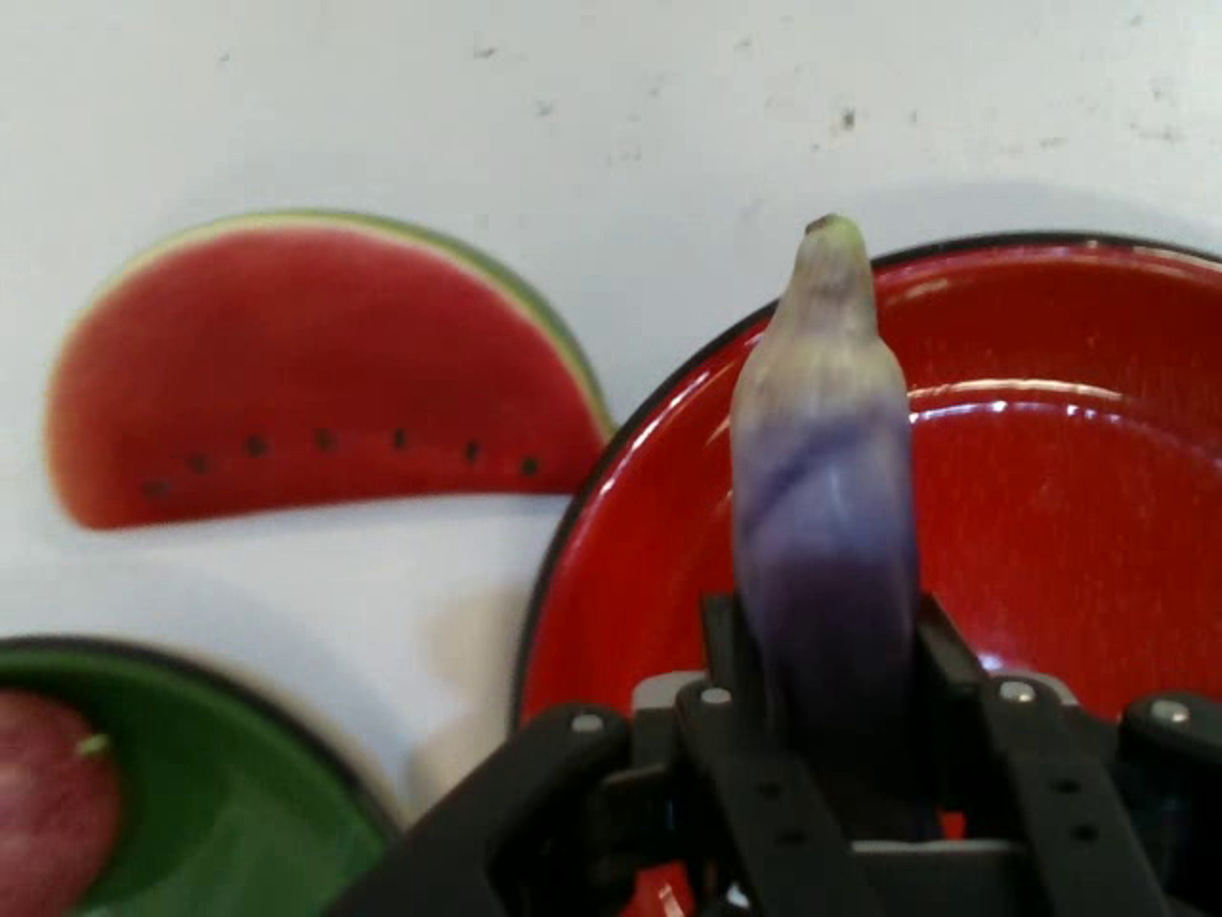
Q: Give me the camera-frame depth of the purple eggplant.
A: 14.8 cm
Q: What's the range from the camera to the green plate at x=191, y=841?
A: 29.6 cm
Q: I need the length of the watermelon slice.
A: 13.5 cm
